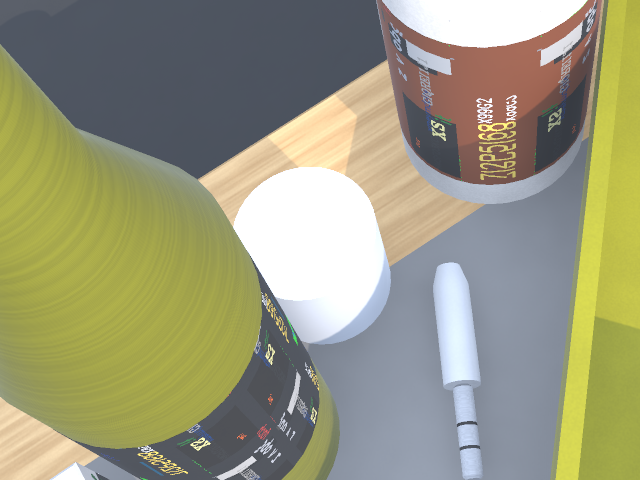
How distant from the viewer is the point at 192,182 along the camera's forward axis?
20.6 centimetres

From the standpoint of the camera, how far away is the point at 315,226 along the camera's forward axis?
1.016 ft

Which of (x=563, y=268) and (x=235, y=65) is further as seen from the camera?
(x=235, y=65)

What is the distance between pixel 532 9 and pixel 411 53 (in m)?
0.042

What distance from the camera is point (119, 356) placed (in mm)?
183

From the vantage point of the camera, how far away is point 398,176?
0.360 metres

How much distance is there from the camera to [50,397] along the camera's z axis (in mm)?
189

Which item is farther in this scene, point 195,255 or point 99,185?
point 195,255

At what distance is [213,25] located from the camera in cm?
82.0

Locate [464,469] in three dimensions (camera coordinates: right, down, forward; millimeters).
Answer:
(44, 71, 306)

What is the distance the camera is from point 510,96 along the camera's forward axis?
0.939ft

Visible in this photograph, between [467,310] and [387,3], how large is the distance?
0.106m

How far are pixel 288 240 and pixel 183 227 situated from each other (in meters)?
0.122

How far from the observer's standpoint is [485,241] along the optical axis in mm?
344

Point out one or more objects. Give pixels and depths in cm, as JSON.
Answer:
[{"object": "cylinder", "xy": [317, 251], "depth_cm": 30.6}]

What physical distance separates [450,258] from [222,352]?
15.7 centimetres

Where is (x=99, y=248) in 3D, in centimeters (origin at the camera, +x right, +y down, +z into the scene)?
(-3.8, 0.1, 16.9)

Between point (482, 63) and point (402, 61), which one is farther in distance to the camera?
point (402, 61)
